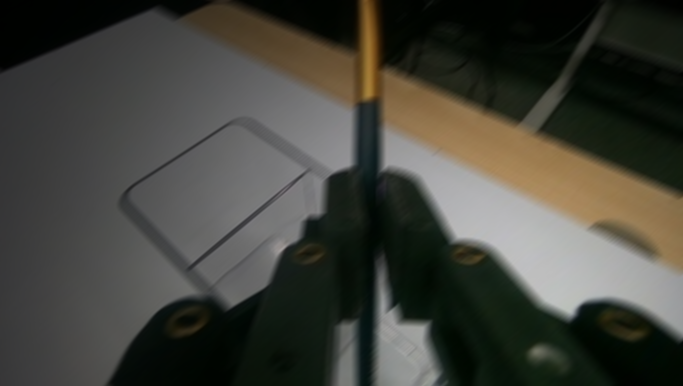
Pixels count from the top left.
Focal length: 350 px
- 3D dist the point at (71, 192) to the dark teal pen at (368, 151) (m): 0.275
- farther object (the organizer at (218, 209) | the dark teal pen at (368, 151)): organizer
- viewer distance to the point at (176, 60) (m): 0.371
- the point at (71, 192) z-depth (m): 0.264
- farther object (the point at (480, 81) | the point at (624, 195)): point at (480, 81)
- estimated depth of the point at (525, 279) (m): 0.219
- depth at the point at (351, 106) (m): 0.356
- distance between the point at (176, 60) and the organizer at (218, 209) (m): 0.275
